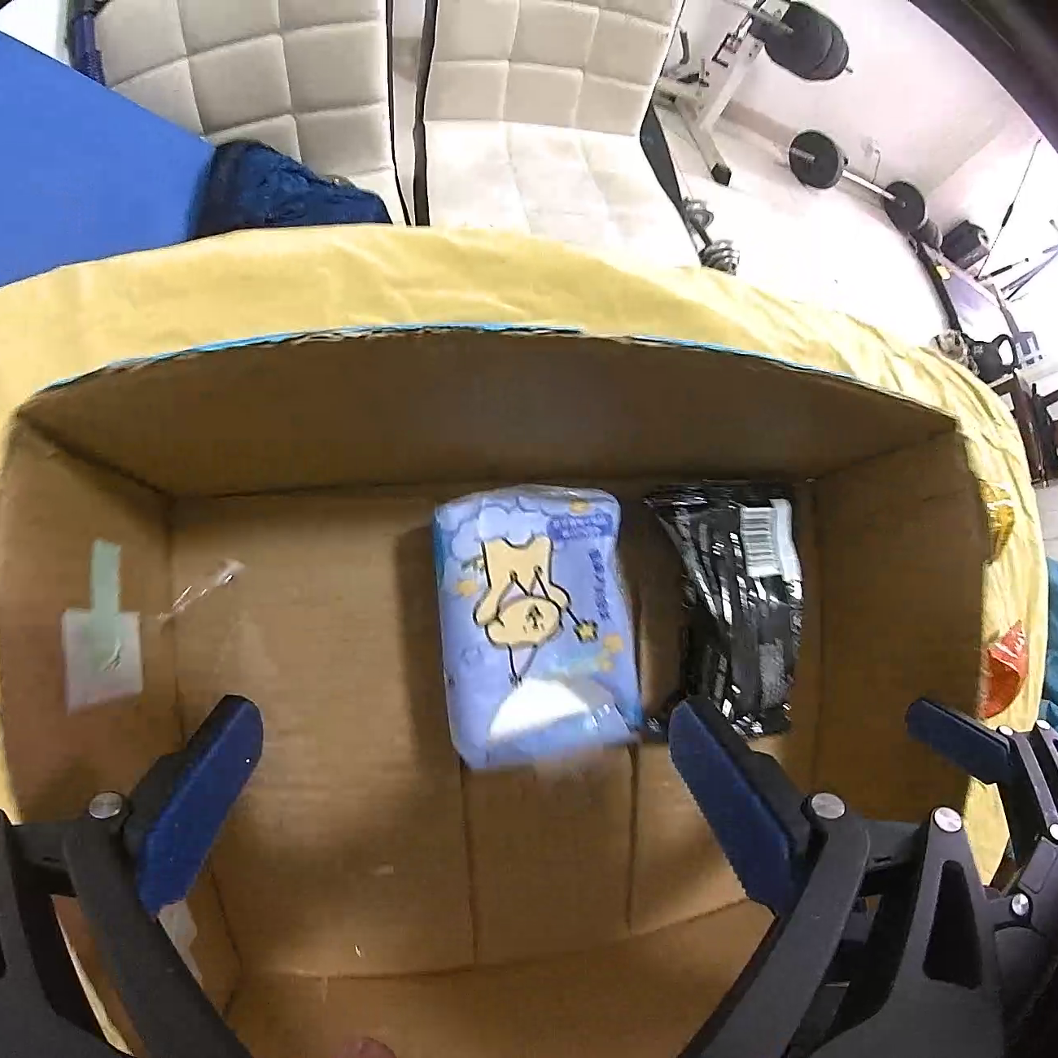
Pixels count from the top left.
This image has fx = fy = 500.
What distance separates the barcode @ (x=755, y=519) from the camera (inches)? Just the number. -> 8.0
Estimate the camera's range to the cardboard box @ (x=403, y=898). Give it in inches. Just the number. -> 7.5
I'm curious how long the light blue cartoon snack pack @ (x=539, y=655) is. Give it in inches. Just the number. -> 4.0
